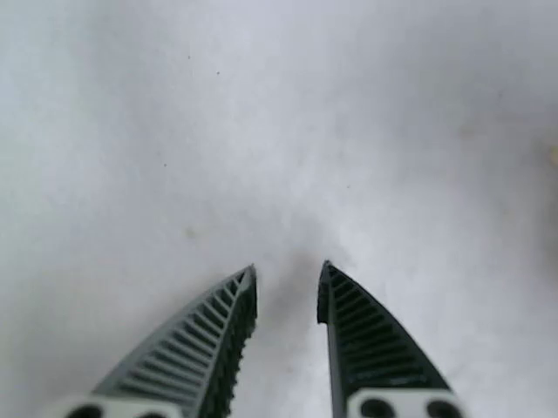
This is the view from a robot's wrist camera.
Operator: Is the spot at pixel x=188, y=284 nearer to the point the photo was taken from than the spot at pixel x=506, y=399? Reply YES or NO.
Robot: NO
Operator: From the camera, how far is the spot at pixel x=158, y=313?
Robot: About 6.2 inches
Operator: How far is the spot at pixel x=215, y=147 from me, looking through this camera?
Robot: About 6.1 inches
